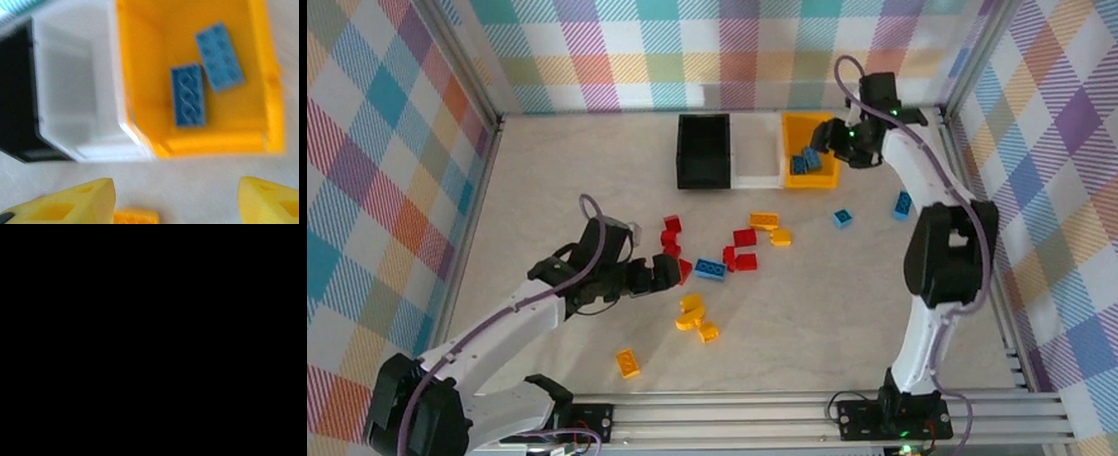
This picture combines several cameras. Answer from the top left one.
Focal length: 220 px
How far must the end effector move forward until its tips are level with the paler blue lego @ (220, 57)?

About 14.2 centimetres.

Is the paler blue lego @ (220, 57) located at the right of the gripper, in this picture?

Yep

